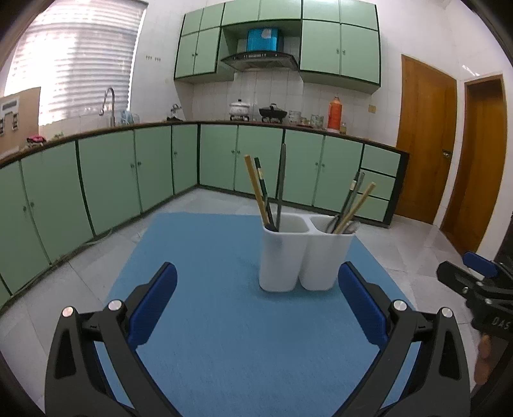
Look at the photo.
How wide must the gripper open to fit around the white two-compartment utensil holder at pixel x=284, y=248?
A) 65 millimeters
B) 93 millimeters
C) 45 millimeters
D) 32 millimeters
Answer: A)
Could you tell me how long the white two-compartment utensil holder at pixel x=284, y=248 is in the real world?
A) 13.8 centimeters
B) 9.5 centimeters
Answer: A)
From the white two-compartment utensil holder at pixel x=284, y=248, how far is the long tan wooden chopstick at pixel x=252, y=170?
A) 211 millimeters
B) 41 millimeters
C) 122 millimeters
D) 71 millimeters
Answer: C)
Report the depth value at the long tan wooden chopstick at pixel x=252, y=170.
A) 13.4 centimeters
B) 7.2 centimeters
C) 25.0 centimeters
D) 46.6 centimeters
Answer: C)
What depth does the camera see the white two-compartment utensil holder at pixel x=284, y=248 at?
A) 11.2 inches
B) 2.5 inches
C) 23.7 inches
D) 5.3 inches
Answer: A)
